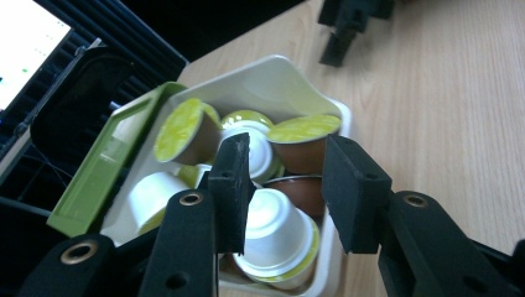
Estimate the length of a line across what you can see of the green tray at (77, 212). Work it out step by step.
Real size ≈ 14.3 cm
Edge pixels: (62, 232), (157, 87)
Apparent size = √((157 − 62)² + (232 − 87)²) = 173 px
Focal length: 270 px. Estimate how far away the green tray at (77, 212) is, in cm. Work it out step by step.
Depth = focal length × real size / apparent size = 270 × 14.3 / 173 = 22.3 cm
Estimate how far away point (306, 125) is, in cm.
18.6
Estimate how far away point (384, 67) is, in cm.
25.5
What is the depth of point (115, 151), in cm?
24.6
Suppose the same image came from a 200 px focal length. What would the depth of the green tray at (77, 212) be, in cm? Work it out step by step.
Depth = focal length × real size / apparent size = 200 × 14.3 / 173 = 16.5 cm
